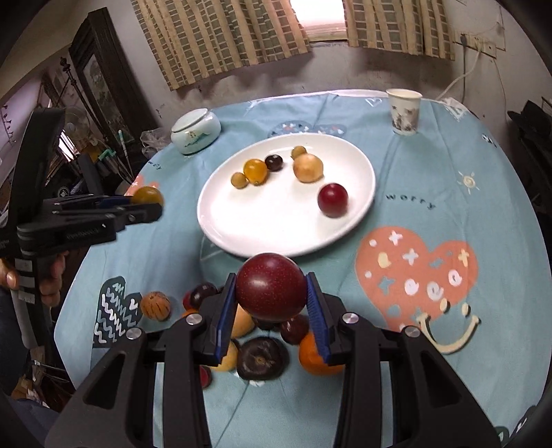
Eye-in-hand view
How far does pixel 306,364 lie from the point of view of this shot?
About 14.8 centimetres.
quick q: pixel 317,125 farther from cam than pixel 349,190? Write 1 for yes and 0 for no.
1
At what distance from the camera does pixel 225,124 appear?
Estimated at 53.5 centimetres.
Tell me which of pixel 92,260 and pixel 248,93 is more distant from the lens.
That would be pixel 248,93.
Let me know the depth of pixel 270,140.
That's 37.0 centimetres.
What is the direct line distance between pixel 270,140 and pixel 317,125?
approx 12.0 centimetres
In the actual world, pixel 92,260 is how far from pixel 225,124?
It comes to 49.6 centimetres.
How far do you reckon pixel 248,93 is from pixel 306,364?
Best guess: 125.2 centimetres.
